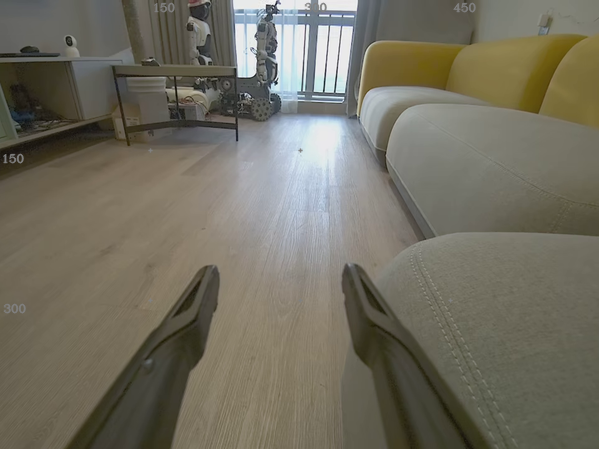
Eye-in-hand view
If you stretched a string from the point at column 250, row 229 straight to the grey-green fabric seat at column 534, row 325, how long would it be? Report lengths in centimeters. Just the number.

90

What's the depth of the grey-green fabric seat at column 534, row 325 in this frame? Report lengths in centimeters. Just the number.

21

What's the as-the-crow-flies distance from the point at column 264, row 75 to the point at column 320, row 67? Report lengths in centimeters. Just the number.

89

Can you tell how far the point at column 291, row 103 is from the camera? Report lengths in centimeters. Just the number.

353

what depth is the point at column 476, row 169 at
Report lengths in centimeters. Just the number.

68

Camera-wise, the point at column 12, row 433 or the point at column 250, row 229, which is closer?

point at column 12, row 433

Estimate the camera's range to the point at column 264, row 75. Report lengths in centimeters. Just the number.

301

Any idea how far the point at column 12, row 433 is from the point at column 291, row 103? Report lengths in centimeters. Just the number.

355

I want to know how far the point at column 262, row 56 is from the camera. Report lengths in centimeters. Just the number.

296

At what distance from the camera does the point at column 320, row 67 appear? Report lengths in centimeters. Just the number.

358

